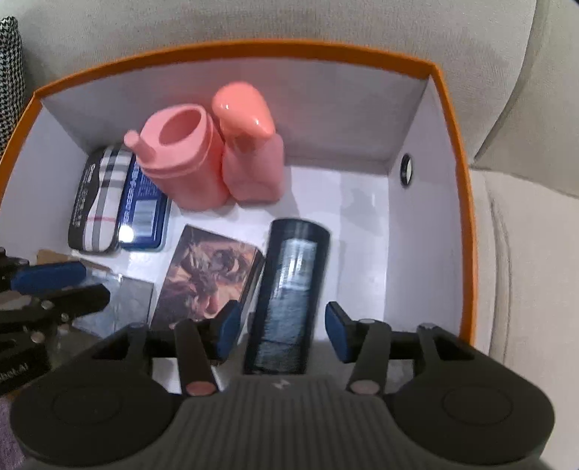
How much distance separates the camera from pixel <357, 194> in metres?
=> about 0.236 meters
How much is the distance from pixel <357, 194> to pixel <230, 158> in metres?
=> about 0.118 meters
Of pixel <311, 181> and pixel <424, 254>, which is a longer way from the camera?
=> pixel <311, 181>
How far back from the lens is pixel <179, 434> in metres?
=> about 0.038 meters
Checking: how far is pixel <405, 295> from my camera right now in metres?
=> about 0.176 meters
